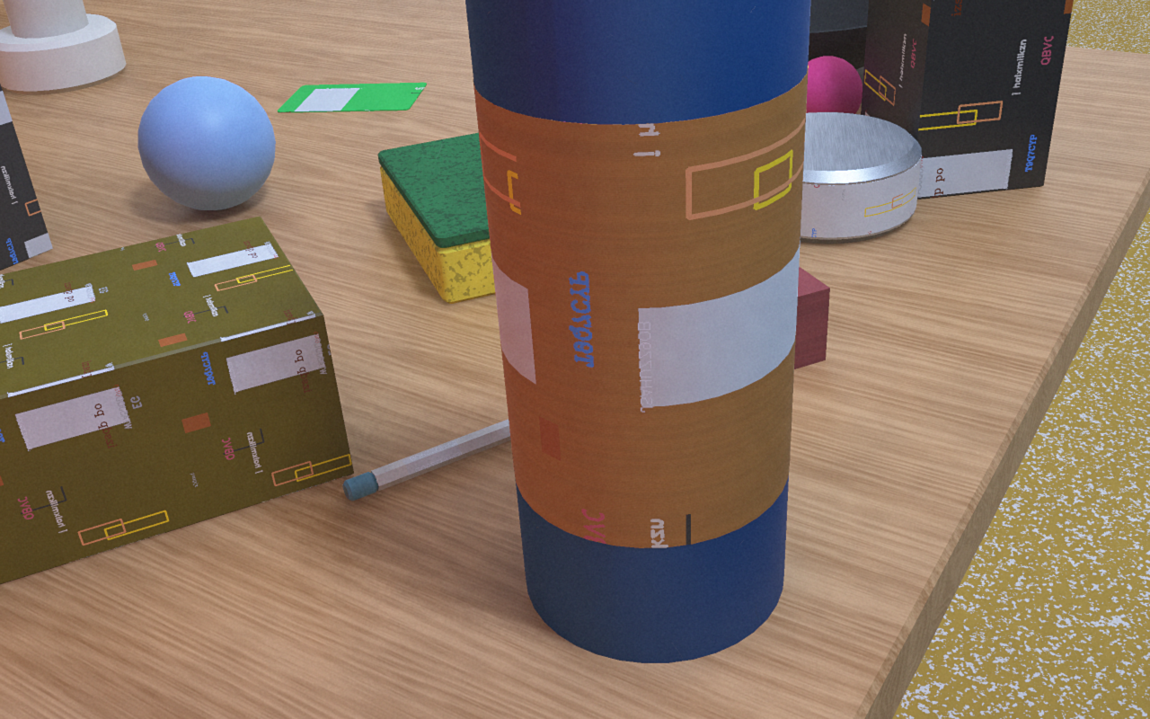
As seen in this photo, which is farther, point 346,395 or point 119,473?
point 346,395

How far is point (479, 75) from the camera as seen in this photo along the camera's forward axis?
25.1 centimetres

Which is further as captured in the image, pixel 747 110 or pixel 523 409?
pixel 523 409

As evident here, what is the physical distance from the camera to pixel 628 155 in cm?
23.5

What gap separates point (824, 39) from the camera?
654mm

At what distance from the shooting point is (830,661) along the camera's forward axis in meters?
0.31

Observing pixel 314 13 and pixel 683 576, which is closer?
pixel 683 576

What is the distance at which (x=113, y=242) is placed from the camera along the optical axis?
1.870ft

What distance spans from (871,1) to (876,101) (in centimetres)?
4.9

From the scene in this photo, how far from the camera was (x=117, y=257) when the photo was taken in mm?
402

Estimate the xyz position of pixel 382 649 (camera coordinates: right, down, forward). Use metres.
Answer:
(-0.053, 0.080, 0.319)

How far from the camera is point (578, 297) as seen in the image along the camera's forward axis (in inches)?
10.08

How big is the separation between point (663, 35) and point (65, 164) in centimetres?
54.9

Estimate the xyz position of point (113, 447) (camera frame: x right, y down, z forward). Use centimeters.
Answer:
(-13.9, 2.6, 34.7)

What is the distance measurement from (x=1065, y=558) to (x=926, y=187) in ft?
2.71

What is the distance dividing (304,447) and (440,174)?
195 mm

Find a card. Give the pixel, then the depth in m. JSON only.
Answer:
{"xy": [353, 97], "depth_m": 0.745}

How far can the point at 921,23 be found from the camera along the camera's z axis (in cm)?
52.2
